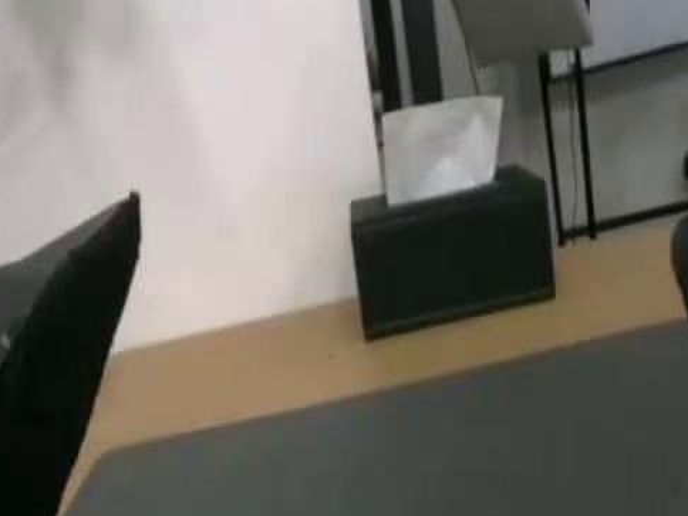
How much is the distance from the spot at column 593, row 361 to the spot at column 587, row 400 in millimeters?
roughly 53 millimetres
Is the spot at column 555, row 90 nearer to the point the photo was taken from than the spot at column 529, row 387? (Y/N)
N
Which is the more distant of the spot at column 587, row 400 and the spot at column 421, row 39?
the spot at column 421, row 39
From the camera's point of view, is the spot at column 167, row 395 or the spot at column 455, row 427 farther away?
the spot at column 167, row 395
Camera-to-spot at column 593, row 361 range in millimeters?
roughly 549 millimetres
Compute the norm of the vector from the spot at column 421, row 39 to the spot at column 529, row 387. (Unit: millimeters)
roughly 501 millimetres
